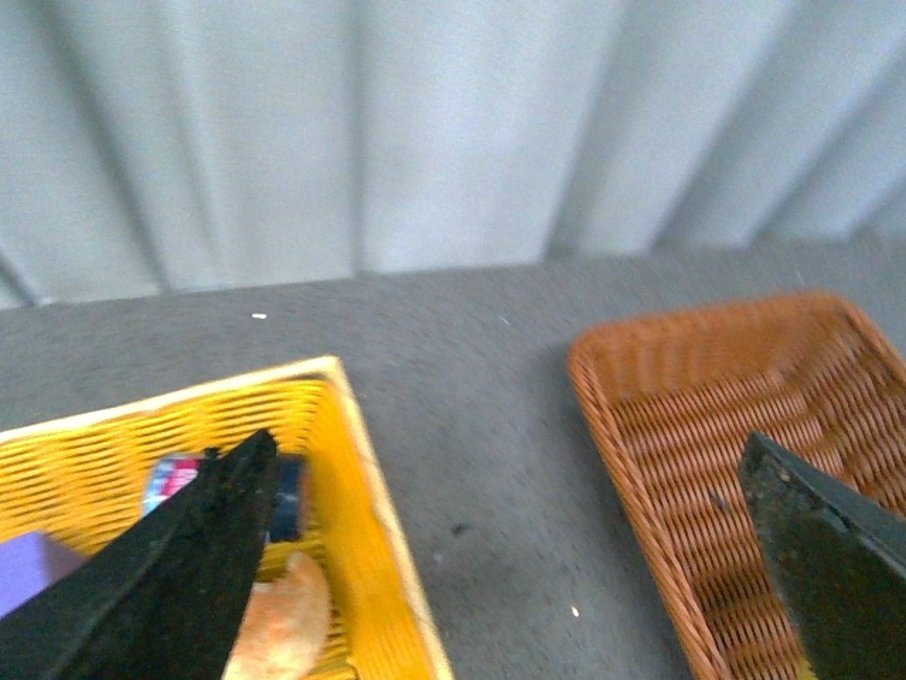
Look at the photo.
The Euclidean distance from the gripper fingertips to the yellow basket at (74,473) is 29 centimeters.
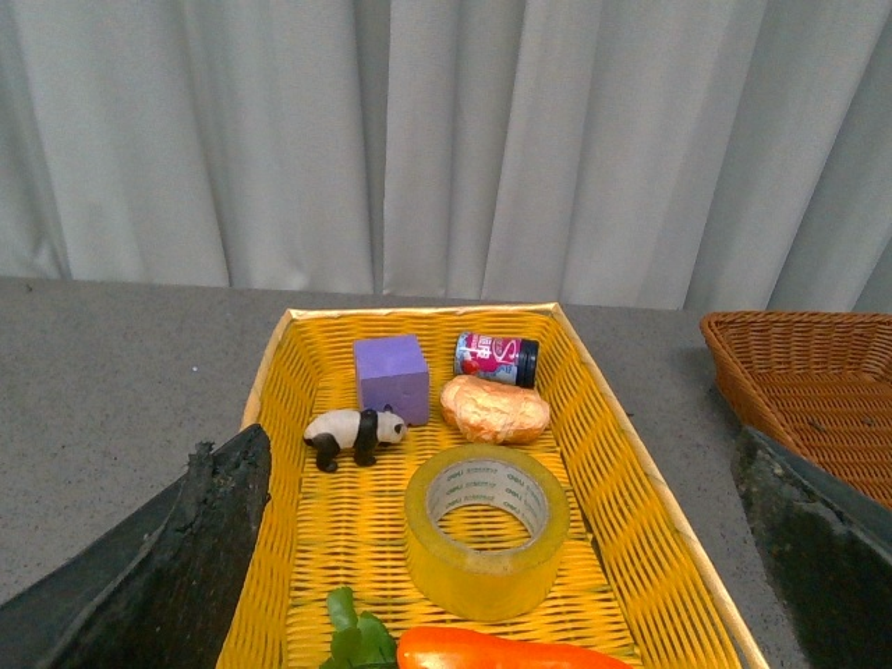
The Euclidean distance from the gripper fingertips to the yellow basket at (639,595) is 31 centimeters.
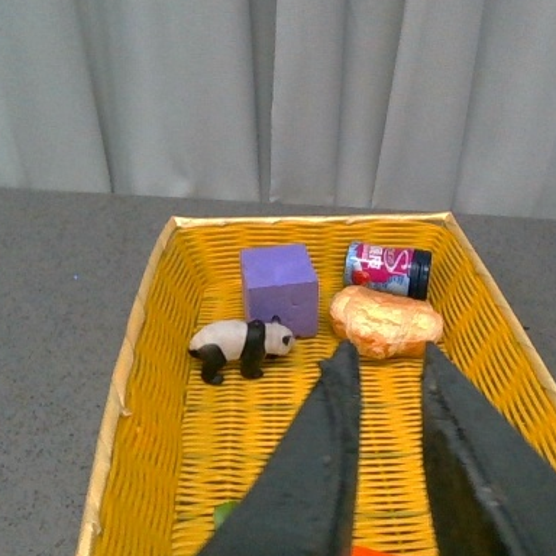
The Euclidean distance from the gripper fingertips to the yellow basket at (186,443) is 34 centimeters.
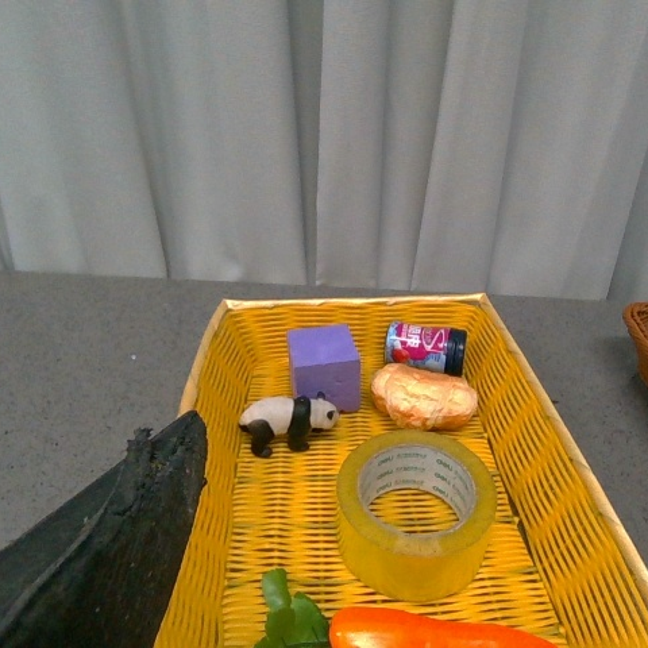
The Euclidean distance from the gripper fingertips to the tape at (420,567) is 26 centimeters.
